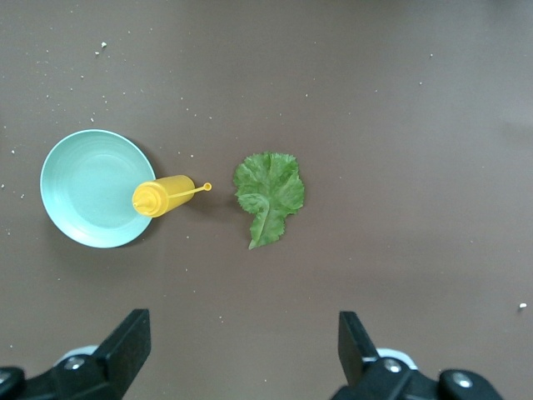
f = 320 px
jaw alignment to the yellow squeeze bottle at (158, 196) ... left by 12.5 cm, then up by 3.8 cm
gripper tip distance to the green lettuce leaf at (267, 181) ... 39.0 cm
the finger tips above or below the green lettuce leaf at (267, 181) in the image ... below
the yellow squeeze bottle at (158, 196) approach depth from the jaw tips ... 24.9 cm
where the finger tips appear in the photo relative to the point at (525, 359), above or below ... above
